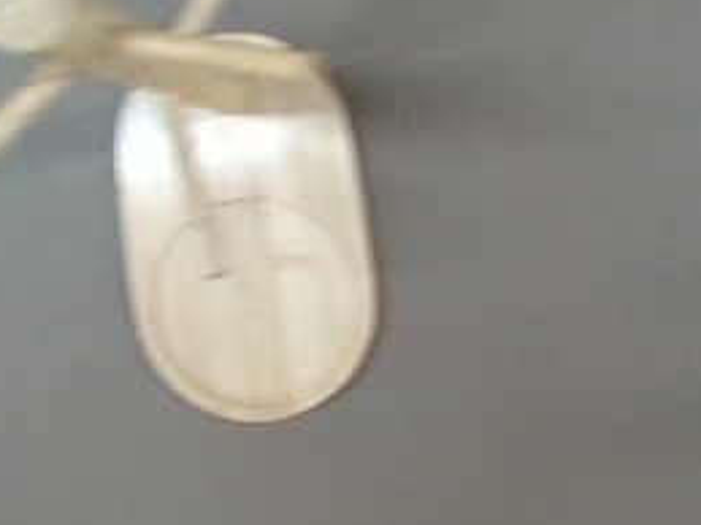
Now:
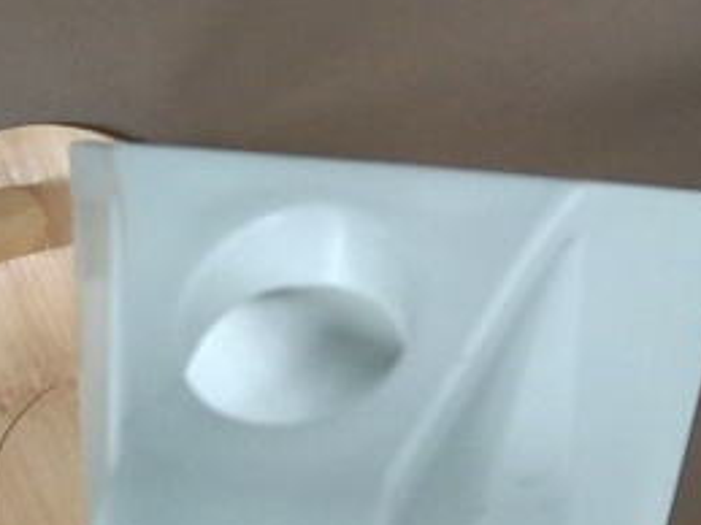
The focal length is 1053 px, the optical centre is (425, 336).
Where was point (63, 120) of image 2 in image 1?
[271, 37]
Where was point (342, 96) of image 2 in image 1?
[449, 62]
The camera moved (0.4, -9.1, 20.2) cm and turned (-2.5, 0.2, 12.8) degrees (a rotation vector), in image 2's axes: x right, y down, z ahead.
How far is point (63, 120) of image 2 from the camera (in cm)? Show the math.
In image 1: (271, 37)
Lens distortion: small
Corrected for the turn = (271, 37) rotated by (2.5, -0.2, -12.8) degrees = (197, 30)
Parallax in x = 197 - 63 = 134 px
Pixels from centre = 197 - 425 = -228 px
Depth = (focal length * move right - pixels from centre * move ahead) / parallax = (1053 * 0.4 - (-228) * 20.2) / 134 = (421.2 - (-4605.6)) / 134 = 5026.8 / 134 = 37.5 cm
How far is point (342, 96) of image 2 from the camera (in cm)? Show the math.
In image 1: (449, 62)
Lens distortion: small
Corrected for the turn = (449, 62) rotated by (2.5, -0.2, -12.8) degrees = (378, 15)
Parallax in y = 15 - 96 = -81 px
Pixels from centre = 15 - 336 = -321 px
Depth = (focal length * move down - pixels from centre * move ahead) / parallax = (1053 * (-9.1) - (-321) * 20.2) / (-81) = (-9582.3 - (-6484.2)) / (-81) = -3098.1 / (-81) = 38.2 cm
